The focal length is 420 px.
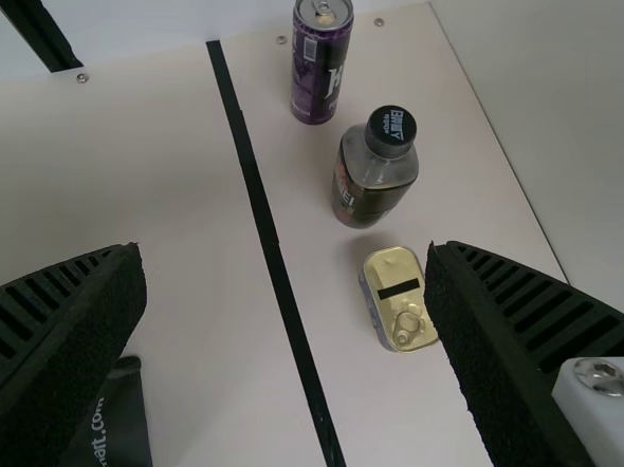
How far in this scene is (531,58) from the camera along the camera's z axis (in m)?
0.434

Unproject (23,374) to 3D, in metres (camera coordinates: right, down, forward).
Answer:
(-0.047, 0.023, 0.068)

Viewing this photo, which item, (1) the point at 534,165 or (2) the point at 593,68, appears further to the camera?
(1) the point at 534,165

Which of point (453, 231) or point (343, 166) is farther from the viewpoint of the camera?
point (453, 231)

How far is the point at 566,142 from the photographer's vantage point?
16.48 inches

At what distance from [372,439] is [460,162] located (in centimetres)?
33.0

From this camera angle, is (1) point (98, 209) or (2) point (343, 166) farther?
(1) point (98, 209)

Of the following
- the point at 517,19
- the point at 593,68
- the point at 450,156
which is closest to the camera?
the point at 593,68

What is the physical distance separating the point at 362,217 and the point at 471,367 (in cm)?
34.7

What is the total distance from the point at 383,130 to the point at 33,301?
0.281 m

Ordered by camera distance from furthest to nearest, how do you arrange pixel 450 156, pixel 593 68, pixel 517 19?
pixel 450 156, pixel 517 19, pixel 593 68

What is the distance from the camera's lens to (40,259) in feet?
1.437

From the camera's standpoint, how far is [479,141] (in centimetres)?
51.9

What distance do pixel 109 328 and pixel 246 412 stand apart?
34.4cm

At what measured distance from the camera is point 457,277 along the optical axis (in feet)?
0.316

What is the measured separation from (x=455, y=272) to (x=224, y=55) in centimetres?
52.1

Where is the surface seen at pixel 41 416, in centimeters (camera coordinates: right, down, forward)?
(-4.5, 3.1, 6.9)

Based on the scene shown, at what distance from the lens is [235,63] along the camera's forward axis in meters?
0.533

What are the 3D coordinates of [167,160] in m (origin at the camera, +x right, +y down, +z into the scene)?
(-0.168, -0.086, 0.484)

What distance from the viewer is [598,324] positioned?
0.076 metres

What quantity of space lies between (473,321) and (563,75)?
1.380 ft

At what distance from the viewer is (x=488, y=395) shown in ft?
0.253

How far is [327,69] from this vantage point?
1.364 feet
